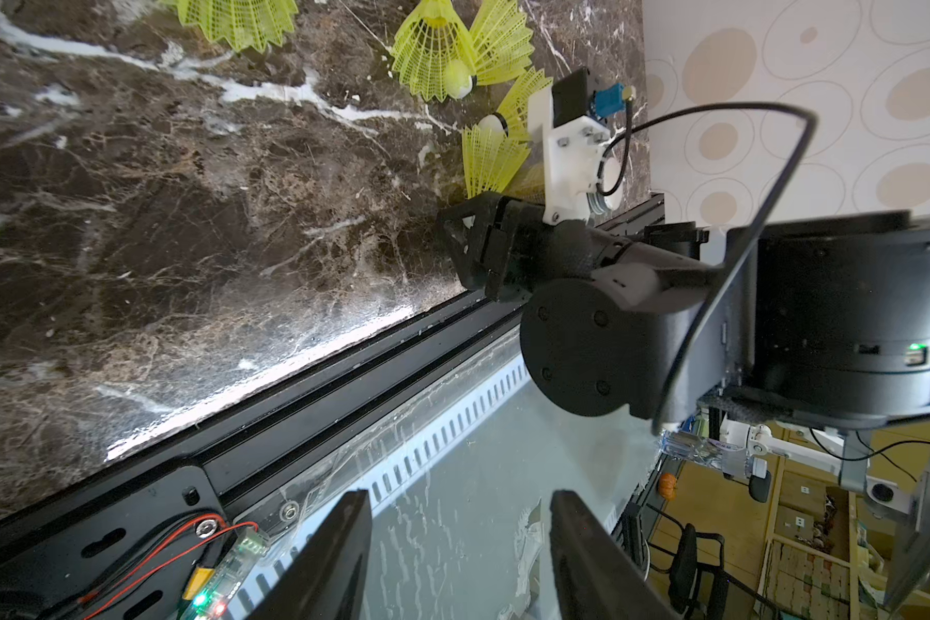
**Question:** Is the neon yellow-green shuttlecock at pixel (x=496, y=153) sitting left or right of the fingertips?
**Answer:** right

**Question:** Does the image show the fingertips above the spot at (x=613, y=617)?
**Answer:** yes

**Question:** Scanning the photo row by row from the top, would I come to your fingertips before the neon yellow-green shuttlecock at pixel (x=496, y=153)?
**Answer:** no

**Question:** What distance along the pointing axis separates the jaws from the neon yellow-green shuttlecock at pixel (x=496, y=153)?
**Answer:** about 10.1 inches

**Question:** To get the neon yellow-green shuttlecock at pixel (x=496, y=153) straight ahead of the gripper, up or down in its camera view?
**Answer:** up

